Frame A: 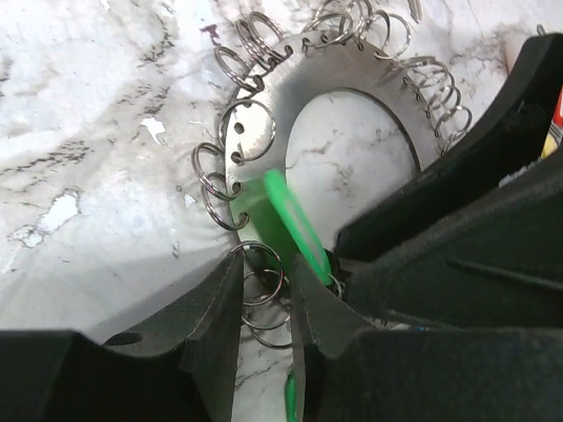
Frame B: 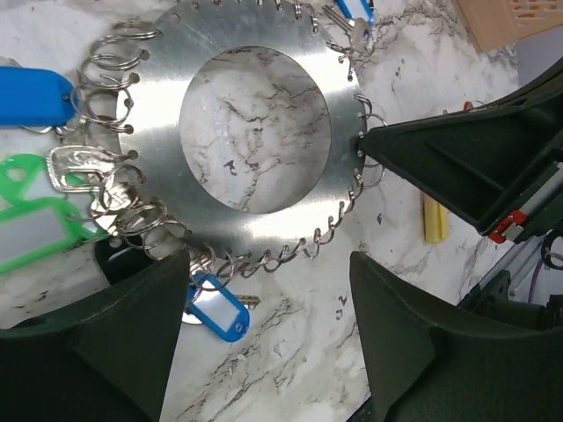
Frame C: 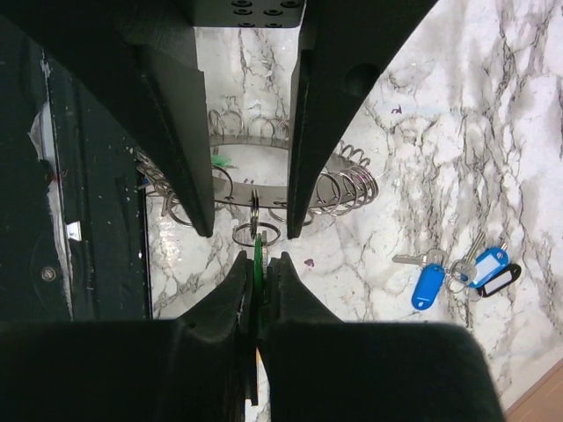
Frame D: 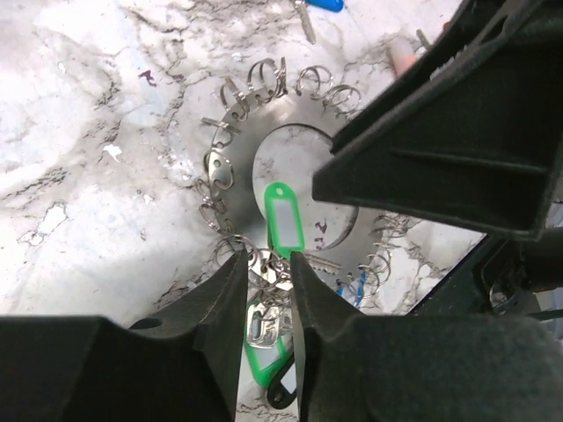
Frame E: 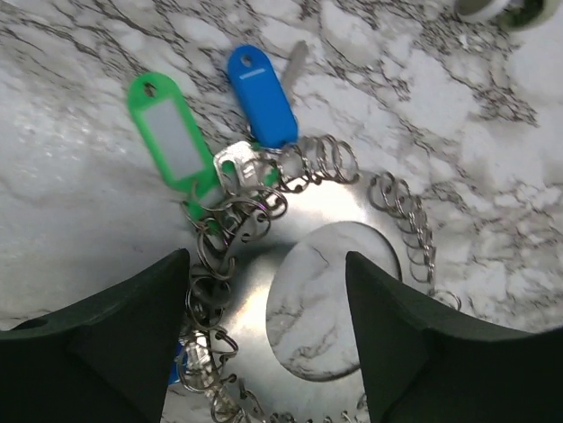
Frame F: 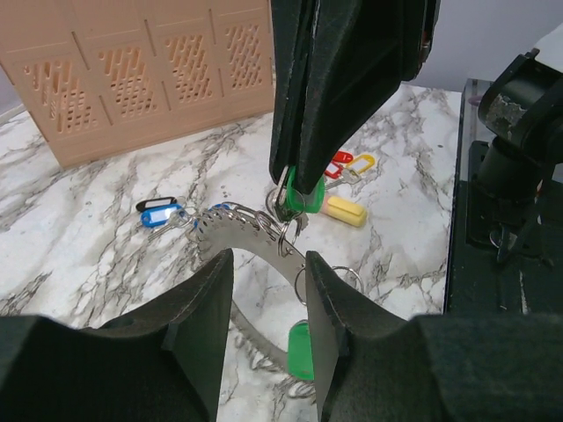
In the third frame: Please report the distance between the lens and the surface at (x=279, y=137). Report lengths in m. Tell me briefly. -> The depth is 0.285 m.
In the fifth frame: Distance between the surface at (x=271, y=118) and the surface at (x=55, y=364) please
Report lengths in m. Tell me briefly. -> Estimated: 0.120 m.
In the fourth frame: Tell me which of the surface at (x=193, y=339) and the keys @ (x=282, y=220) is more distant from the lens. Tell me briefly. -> The keys @ (x=282, y=220) sits farther back.
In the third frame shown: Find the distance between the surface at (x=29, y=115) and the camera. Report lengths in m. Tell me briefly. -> The depth is 0.257 m.
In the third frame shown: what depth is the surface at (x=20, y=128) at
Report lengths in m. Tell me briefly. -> Approximately 0.258 m.
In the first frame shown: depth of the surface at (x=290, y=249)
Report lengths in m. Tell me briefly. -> Around 0.162 m.
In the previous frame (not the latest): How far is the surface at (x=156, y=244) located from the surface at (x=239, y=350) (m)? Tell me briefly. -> Around 0.065 m.
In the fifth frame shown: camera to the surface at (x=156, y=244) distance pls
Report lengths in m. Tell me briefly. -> The surface at (x=156, y=244) sits about 0.148 m away.
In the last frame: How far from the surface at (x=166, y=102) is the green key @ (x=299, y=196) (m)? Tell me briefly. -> Somewhere around 0.395 m.
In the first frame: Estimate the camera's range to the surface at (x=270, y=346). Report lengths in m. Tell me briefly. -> 0.158 m, roughly.
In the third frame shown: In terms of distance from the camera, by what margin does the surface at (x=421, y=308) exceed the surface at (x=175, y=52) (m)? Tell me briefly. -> The gap is 0.240 m.
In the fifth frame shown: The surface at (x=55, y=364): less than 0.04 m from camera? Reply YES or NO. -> NO
